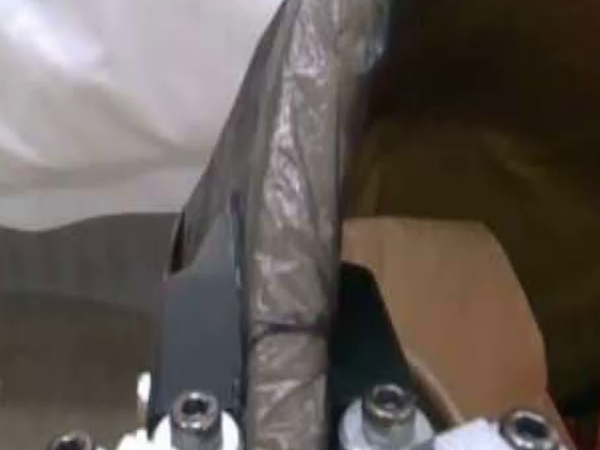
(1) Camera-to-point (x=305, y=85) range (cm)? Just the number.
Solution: 11.9
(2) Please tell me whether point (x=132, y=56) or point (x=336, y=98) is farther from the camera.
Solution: point (x=132, y=56)
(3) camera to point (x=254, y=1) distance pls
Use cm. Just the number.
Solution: 37.5
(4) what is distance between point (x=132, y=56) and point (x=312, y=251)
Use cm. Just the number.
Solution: 30.2
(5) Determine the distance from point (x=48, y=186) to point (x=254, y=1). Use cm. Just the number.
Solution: 18.5
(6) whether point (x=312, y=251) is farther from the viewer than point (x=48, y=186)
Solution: No.
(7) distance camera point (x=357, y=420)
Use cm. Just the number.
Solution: 10.7
